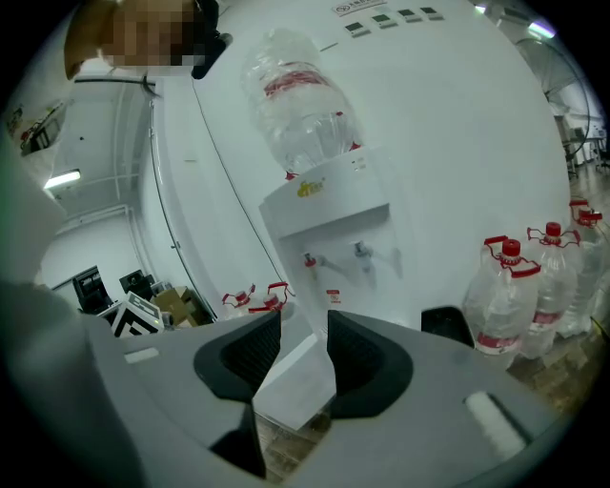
Q1. The spot at pixel <376, 201> and the spot at pixel <417, 129>: which one is nearer to the camera? Reply in plain English.
A1. Looks like the spot at pixel <376, 201>.

Q2. What's the depth of the spot at pixel <217, 172> in this frame? Use cm. Reply in plain English.
A2. Looks like 72.2 centimeters.

Q3. distance camera the spot at pixel <282, 157>
Use cm. Reply in plain English.
A3. 35.0 centimeters or so.

Q4. depth from camera for the spot at pixel <354, 143>
Use cm. Reply in plain English.
A4. 31.1 centimeters from the camera.

Q5. Would the spot at pixel <339, 275> be more than 22 centimeters from the camera in this shot? Yes or no?
A5. yes

Q6. Q: distance between the spot at pixel <417, 129> and the spot at pixel <297, 335>? Use cm. Reply in plain English.
A6. It comes to 84.5 centimeters.

